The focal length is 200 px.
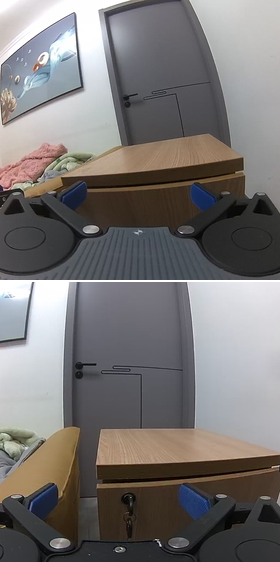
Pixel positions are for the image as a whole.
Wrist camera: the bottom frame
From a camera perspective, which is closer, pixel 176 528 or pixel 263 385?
pixel 176 528

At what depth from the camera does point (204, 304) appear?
4.009 ft

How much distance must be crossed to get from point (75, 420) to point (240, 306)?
126.5 centimetres

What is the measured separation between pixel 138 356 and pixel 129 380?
0.624ft

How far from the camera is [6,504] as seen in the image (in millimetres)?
77

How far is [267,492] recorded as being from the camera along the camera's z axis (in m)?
0.355

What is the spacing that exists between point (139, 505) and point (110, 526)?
0.063 metres

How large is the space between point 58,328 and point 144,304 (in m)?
0.679

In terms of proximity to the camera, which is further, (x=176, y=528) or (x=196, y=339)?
(x=196, y=339)

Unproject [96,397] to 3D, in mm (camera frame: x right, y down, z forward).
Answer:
(-298, -167, 1362)

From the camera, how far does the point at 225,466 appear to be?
1.109ft

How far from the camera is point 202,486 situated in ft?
1.048

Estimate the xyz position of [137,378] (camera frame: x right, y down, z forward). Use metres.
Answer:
(-0.013, -0.308, 1.431)

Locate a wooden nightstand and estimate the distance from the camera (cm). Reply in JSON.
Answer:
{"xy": [175, 451], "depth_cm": 40.1}

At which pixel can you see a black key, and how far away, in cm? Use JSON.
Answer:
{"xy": [131, 507], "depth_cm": 28.5}

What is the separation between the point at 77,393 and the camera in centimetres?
132.4

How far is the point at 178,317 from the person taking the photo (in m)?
1.474

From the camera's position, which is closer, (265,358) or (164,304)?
(265,358)

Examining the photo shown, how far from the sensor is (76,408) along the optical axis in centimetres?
133.0

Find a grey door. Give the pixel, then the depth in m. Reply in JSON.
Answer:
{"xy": [129, 361], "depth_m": 1.403}
